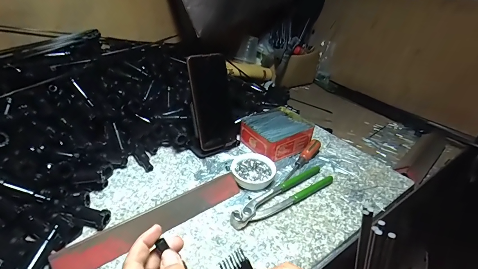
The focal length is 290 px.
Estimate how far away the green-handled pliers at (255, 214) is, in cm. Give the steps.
Opposite edges: (232, 227), (330, 176)
True span across the view ≈ 17.5 cm
Span in pixels = √((330 - 232)² + (227 - 176)²) = 110 px
Depth = focal length · true span / span in pixels = 290 · 17.5 / 110 = 46.1 cm
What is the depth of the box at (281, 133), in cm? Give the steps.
Opposite edges: (239, 133), (312, 133)
True span across the view ≈ 14.6 cm
Span in pixels = 312 - 239 = 73 px
Depth = focal length · true span / span in pixels = 290 · 14.6 / 73 = 58.0 cm
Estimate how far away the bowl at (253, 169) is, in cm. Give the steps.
Opposite edges: (230, 170), (276, 170)
True span across the view ≈ 7.8 cm
Span in pixels = 276 - 230 = 46 px
Depth = focal length · true span / span in pixels = 290 · 7.8 / 46 = 49.2 cm
